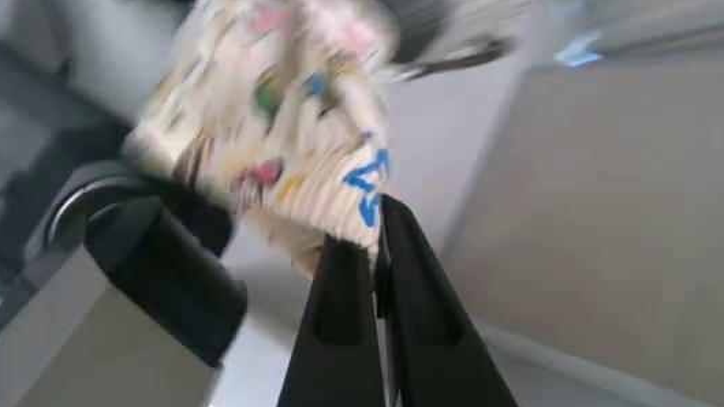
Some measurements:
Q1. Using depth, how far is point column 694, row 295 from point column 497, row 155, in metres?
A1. approximately 0.579 m

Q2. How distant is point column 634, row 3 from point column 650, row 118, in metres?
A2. approximately 0.545 m

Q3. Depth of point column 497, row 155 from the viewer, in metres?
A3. approximately 1.265 m

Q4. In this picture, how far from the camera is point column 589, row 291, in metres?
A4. approximately 0.930 m

